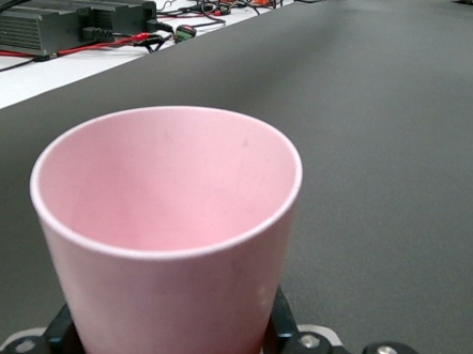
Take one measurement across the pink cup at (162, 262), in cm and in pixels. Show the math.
Actual size: about 5.4 cm
Edges: (54, 262), (283, 262)
Size in pixels = 283 - 54 = 229 px
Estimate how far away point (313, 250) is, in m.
0.21
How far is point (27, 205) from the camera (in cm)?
24.1
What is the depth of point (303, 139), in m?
0.33
